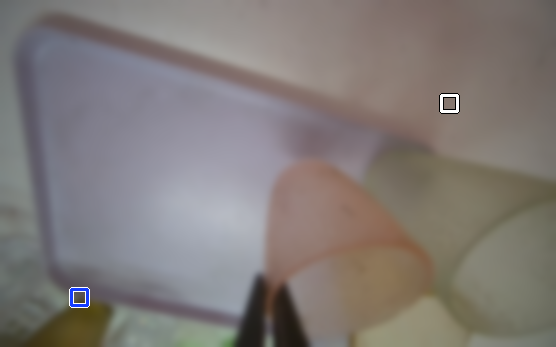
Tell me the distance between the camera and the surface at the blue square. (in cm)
25.7 centimetres
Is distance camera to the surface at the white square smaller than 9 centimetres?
No
